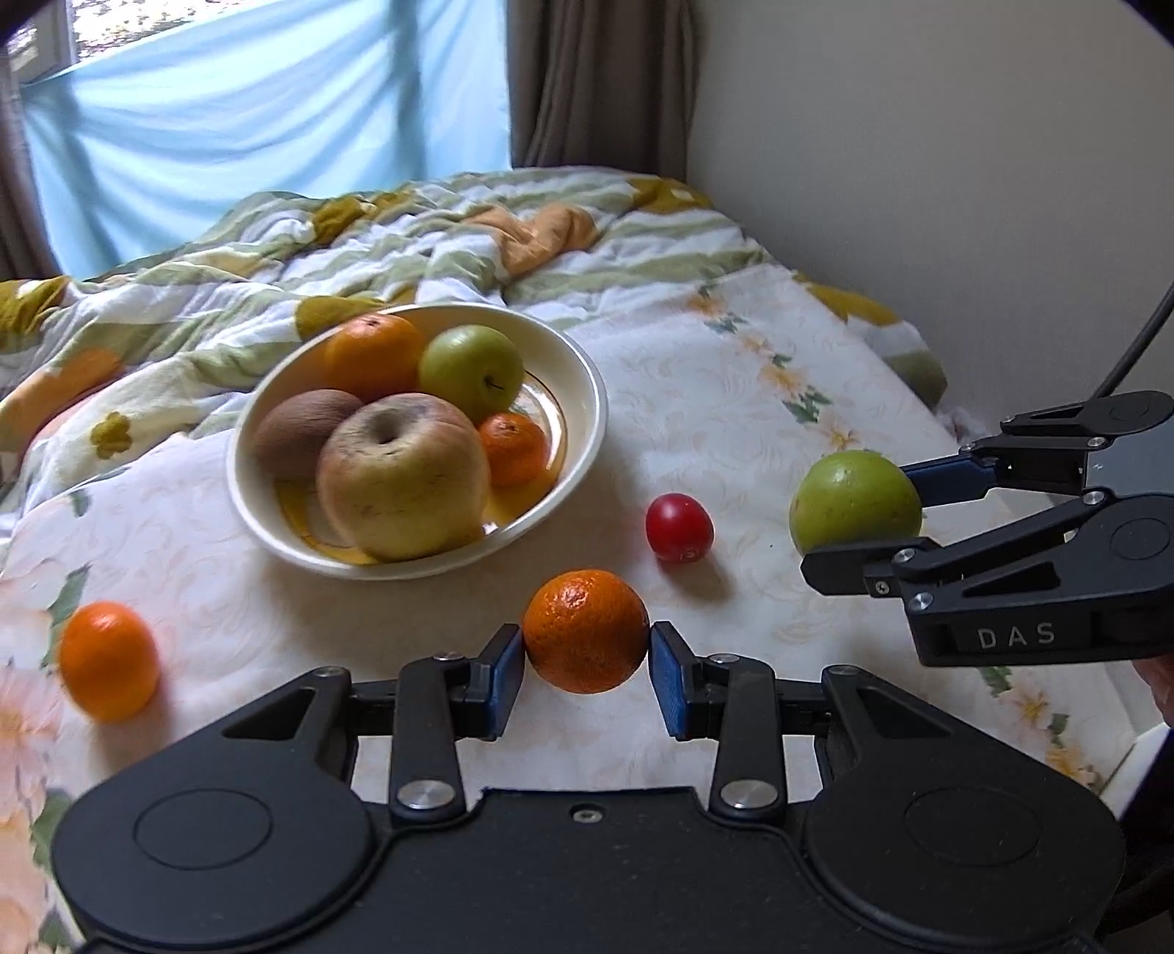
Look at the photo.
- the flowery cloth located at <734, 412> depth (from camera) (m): 0.316
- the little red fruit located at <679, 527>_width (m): 0.030
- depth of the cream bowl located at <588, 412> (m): 0.269
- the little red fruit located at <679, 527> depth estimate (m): 0.236
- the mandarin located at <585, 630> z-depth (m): 0.139
